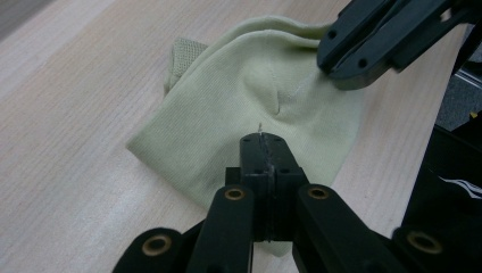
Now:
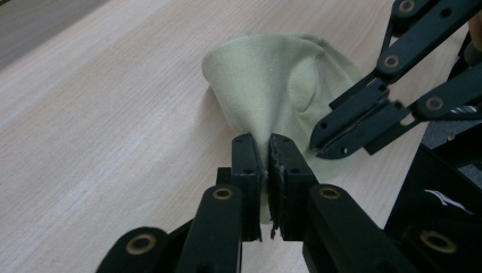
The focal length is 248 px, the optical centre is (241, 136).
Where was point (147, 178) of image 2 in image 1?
[90, 218]
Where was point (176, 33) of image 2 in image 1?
[119, 39]
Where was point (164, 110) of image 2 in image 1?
[108, 133]
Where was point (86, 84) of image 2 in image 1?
[13, 115]
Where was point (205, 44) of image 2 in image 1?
[154, 47]
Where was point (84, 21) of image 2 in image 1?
[8, 40]
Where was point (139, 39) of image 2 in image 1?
[75, 52]
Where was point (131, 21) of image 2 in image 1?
[64, 32]
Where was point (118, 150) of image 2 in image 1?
[54, 189]
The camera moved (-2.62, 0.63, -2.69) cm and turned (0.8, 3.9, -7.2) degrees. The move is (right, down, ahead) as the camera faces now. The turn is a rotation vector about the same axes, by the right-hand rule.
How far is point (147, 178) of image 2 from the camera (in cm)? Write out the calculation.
In image 1: (90, 218)
Lens distortion: small
Without the rotation = (90, 218) rotated by (-0.8, -3.9, 7.2) degrees = (55, 204)
Disparity in x = 55 - 147 = -92 px
Pixels from centre = 55 - 241 = -186 px
Depth = (focal length * move right - pixels from centre * move ahead) / disparity = (248 * (-2.62) - (-186) * (-2.69)) / (-92) = (-649.76 - 500.34) / (-92) = -1150.1 / (-92) = 12.5 cm
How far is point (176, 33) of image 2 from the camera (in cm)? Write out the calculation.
In image 1: (119, 39)
Lens distortion: small
Without the rotation = (119, 39) rotated by (-0.8, -3.9, 7.2) degrees = (112, 24)
Disparity in x = 112 - 176 = -64 px
Pixels from centre = 112 - 241 = -129 px
Depth = (focal length * move right - pixels from centre * move ahead) / disparity = (248 * (-2.62) - (-129) * (-2.69)) / (-64) = (-649.76 - 347.01) / (-64) = -996.77 / (-64) = 15.6 cm
